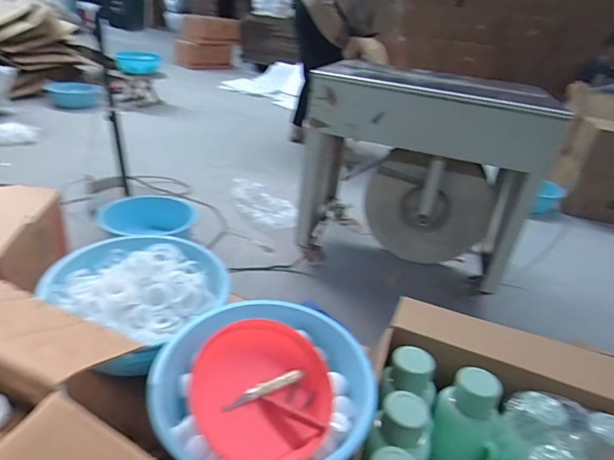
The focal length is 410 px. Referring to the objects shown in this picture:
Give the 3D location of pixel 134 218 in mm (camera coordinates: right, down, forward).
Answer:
(-688, -44, 1642)

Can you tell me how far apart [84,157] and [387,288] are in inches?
73.32

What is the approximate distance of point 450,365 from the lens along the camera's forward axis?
914mm

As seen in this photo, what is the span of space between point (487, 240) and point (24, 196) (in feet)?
5.389

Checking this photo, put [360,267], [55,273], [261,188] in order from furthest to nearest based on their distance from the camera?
[261,188] > [360,267] > [55,273]

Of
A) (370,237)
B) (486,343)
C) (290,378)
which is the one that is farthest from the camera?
(370,237)

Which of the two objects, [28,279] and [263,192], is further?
[263,192]

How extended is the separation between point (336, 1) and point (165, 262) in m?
1.839

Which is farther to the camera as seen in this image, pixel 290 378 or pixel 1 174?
pixel 1 174

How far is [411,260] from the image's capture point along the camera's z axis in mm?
1803

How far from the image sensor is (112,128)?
5.382ft

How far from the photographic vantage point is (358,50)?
238.5 cm

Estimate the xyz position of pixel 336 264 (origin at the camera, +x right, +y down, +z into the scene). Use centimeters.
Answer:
(11.6, 13.7, 163.4)

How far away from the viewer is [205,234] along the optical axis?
68.89 inches

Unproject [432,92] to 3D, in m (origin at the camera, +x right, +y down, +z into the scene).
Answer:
(0.378, -0.415, 1.240)

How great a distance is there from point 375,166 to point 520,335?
0.790 metres

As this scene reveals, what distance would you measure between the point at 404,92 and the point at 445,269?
0.845 m

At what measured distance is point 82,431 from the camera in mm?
465

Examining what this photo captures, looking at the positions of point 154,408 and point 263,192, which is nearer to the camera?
point 154,408

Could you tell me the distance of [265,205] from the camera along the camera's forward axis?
6.486 ft

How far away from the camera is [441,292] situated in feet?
5.220

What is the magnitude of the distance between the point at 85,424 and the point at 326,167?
132.0 cm

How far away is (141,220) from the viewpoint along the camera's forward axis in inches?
65.31
